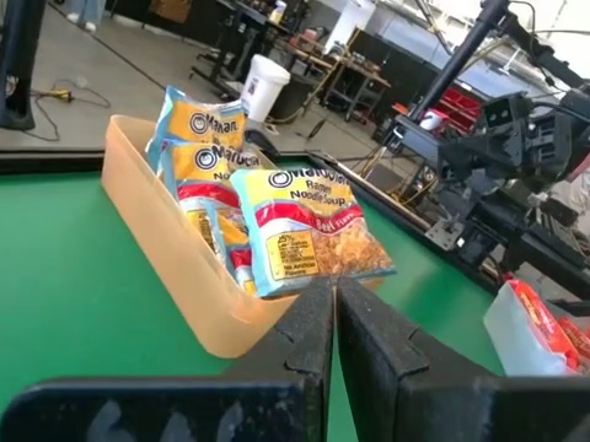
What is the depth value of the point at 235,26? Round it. 384 cm
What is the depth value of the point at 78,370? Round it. 23 cm
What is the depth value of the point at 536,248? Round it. 96 cm
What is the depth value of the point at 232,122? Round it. 44 cm
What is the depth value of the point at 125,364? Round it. 25 cm
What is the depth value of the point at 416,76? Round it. 438 cm
